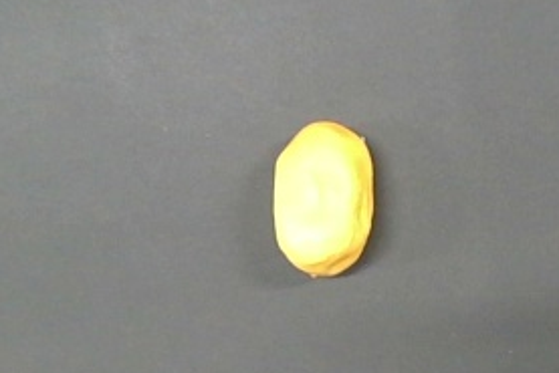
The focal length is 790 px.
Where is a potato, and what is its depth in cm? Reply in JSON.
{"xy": [321, 200], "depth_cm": 45.9}
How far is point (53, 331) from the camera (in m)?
0.525
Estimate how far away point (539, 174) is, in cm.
50.4
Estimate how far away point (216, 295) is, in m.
0.519
